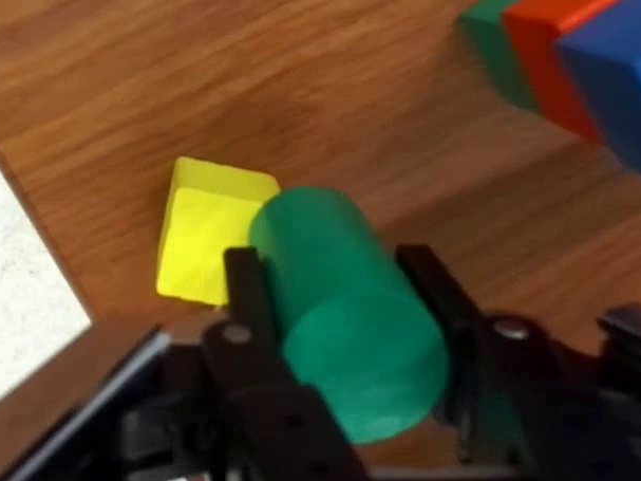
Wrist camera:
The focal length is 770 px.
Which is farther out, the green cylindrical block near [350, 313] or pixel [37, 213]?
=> pixel [37, 213]
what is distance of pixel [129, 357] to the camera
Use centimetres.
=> 11.4cm
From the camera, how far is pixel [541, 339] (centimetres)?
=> 13.4cm
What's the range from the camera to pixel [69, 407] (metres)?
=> 0.102m
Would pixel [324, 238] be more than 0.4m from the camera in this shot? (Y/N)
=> N
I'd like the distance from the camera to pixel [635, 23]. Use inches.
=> 5.3in
